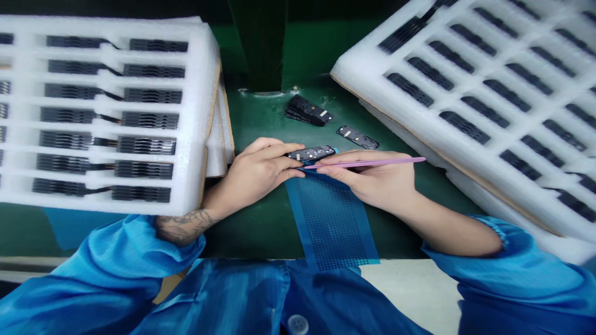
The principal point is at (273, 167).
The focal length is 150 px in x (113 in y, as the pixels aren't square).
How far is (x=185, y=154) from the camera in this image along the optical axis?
0.145 meters

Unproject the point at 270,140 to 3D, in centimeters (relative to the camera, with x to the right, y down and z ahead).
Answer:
(-0.4, -5.0, 20.2)

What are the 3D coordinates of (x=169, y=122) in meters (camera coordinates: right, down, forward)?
(-0.108, -0.062, 0.152)

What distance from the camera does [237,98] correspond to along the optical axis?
9.11 inches

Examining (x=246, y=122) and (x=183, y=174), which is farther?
(x=246, y=122)

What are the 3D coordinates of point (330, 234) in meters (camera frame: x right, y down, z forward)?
(0.091, 0.140, 0.234)

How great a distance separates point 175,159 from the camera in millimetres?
145

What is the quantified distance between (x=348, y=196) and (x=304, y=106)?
0.638 ft

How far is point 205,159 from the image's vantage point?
17.2 cm

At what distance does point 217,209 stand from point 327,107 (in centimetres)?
25.3

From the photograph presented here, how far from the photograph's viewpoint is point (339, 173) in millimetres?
178

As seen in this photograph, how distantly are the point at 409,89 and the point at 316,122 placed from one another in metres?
0.113

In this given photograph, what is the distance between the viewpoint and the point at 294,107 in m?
0.217

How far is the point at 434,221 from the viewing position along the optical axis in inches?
6.64

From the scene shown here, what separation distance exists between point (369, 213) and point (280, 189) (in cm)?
14.7

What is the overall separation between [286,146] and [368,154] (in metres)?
0.097

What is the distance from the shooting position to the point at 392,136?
230 millimetres

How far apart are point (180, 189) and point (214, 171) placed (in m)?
0.045

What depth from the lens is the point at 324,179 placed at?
234 millimetres
